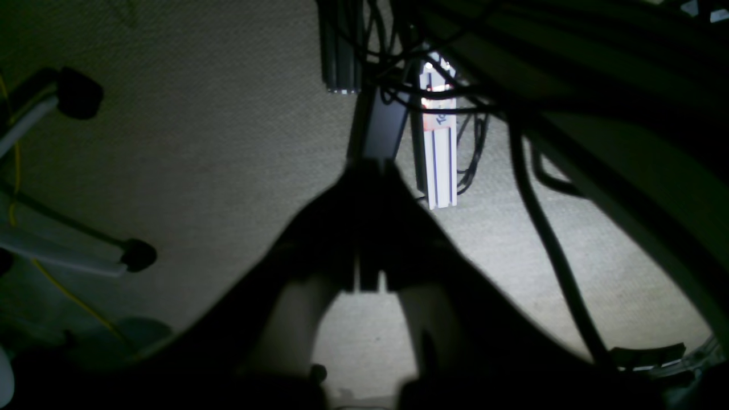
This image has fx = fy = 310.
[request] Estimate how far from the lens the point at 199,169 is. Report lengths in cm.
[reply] Somewhere near 79.5 cm.
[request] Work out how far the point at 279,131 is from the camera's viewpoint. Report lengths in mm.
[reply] 734 mm or so.
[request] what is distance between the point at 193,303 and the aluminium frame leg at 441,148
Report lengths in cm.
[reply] Estimated: 104.3 cm.
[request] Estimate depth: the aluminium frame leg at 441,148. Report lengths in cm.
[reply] 65.8 cm, roughly.
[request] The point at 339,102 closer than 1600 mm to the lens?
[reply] Yes
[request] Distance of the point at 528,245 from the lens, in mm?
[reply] Its depth is about 927 mm.
